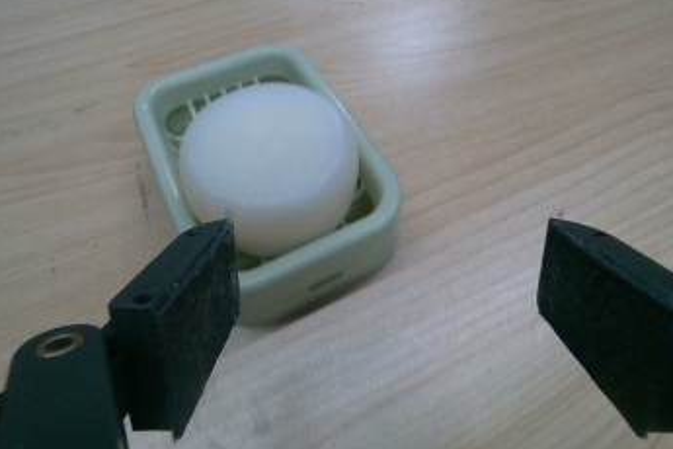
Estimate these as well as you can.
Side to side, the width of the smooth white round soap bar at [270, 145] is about 2.5 inches.
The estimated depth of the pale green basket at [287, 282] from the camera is 6.0 inches.
